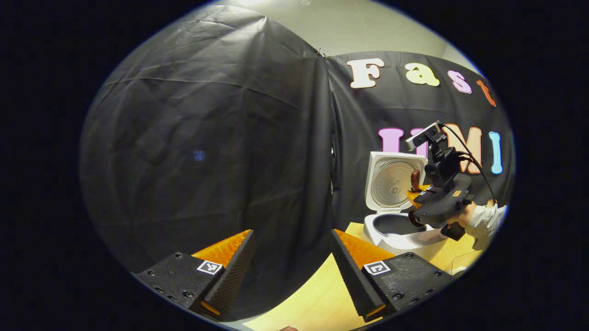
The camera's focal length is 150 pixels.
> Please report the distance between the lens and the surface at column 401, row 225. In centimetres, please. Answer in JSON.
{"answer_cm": 43.1}
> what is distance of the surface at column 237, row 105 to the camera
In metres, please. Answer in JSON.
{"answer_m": 0.353}
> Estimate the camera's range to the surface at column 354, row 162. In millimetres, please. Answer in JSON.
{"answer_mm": 829}
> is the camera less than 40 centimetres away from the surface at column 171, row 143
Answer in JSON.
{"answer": true}
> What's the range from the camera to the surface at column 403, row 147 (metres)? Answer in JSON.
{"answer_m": 0.647}
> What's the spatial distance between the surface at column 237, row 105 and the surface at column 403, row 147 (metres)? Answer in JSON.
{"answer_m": 0.826}
